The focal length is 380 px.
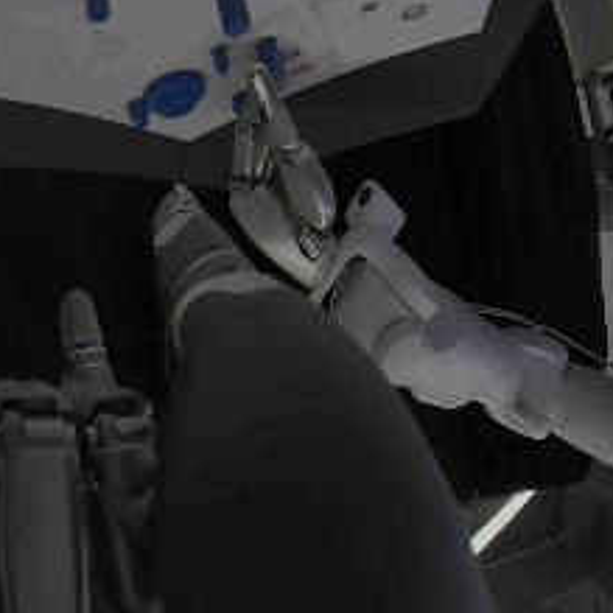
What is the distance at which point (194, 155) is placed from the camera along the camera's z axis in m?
0.561

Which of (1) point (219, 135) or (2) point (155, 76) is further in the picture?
(1) point (219, 135)

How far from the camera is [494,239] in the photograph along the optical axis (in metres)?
1.341

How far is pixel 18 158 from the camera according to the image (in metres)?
0.324

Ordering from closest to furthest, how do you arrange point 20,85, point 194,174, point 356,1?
point 20,85, point 356,1, point 194,174

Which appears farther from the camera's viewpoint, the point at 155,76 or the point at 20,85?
the point at 155,76

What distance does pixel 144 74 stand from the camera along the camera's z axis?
0.951ft

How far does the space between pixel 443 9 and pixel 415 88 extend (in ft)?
0.736

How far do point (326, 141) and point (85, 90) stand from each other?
0.482m

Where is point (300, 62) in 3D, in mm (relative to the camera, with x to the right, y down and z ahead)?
(5, -195, 359)

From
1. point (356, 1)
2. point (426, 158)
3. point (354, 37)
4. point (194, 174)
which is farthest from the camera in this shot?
point (426, 158)

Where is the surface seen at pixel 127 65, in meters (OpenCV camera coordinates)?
(-0.137, -0.166, 0.267)

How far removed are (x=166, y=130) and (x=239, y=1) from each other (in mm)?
278

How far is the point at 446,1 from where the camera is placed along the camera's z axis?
30.2 cm

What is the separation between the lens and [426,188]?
1.288m

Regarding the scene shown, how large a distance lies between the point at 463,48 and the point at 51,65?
44.7 centimetres

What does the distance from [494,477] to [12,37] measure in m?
1.745

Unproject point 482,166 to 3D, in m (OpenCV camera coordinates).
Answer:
(0.647, -0.393, 1.304)

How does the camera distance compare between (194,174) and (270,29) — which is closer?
(270,29)

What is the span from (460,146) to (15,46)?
4.568ft

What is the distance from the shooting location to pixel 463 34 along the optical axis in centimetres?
37.5

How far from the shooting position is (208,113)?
1.402 ft

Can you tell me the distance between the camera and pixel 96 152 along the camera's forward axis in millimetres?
411
